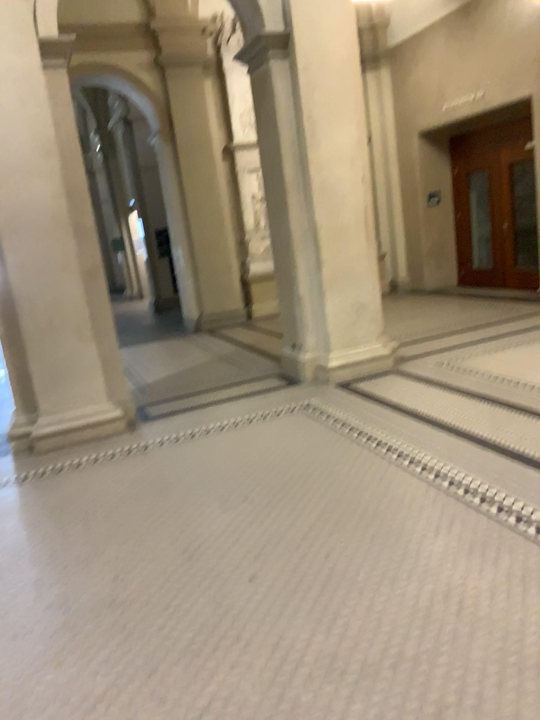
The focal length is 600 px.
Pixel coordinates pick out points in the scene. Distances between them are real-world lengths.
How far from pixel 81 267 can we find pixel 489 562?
12.1 ft

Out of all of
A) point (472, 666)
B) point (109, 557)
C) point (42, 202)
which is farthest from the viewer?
point (42, 202)

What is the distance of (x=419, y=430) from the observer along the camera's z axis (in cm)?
422

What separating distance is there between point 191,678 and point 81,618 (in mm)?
683

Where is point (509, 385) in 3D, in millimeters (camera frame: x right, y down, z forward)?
(1960, 271, 4891)

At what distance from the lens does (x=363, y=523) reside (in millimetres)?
3025

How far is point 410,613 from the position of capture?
7.58 feet

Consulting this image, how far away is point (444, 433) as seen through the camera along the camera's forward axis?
4102 millimetres

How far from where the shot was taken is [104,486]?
3.95 metres

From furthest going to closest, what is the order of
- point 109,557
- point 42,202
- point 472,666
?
point 42,202
point 109,557
point 472,666

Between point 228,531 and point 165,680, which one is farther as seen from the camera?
point 228,531

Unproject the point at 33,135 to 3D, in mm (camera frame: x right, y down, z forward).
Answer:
(-1769, -1635, 4516)

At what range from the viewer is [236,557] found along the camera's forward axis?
2861 mm

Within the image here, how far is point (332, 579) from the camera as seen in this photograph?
2582 mm

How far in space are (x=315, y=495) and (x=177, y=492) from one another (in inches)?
34.7

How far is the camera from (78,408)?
486 centimetres

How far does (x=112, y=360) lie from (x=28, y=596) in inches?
95.3

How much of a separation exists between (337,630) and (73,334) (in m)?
3.38

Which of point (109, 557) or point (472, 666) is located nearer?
point (472, 666)

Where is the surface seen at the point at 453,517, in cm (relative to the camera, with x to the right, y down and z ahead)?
(91, 82, 297)

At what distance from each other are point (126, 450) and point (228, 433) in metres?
0.78

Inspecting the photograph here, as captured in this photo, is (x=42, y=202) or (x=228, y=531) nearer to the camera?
(x=228, y=531)

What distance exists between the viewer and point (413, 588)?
2.46 meters
